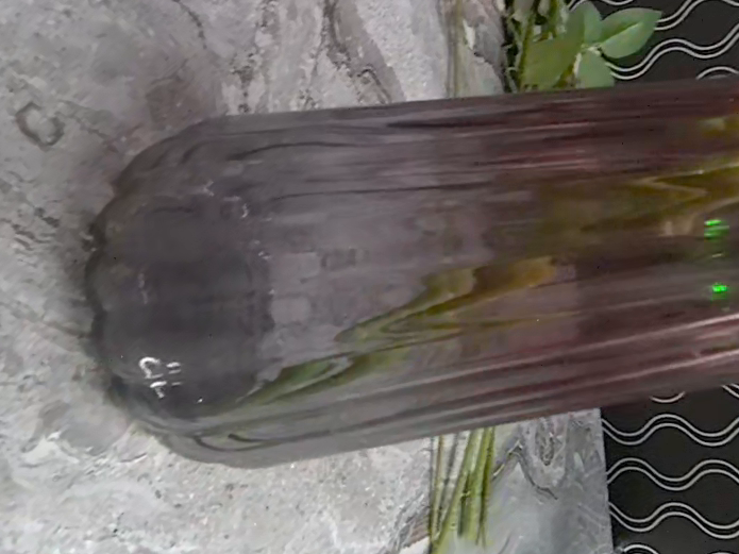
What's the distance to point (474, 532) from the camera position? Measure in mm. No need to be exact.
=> 418 mm.
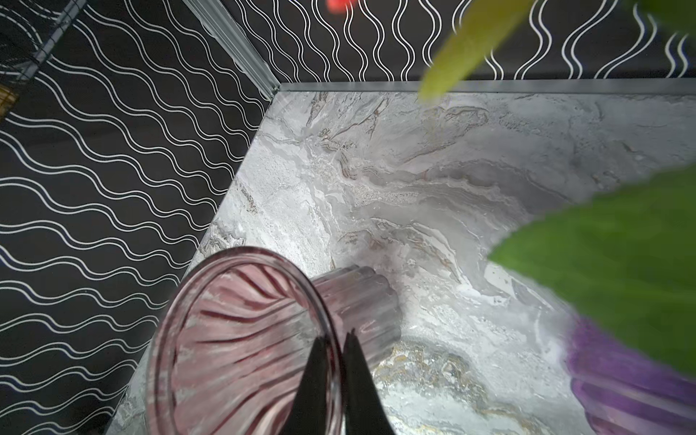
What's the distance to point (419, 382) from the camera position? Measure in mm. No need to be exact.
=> 253 mm.
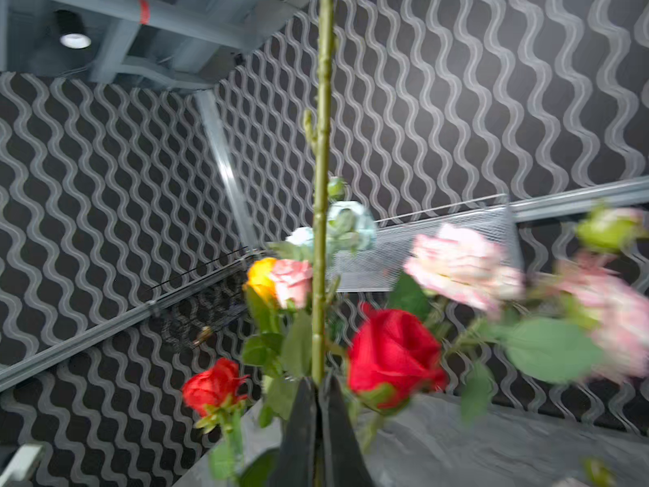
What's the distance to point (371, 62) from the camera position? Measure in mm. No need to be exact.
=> 590 mm.
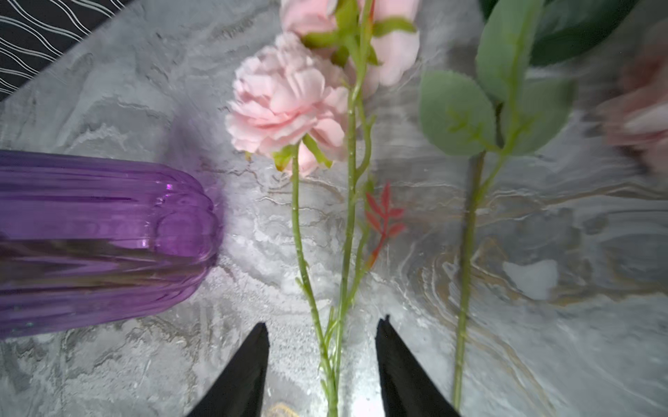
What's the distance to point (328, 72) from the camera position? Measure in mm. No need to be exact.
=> 126 mm.
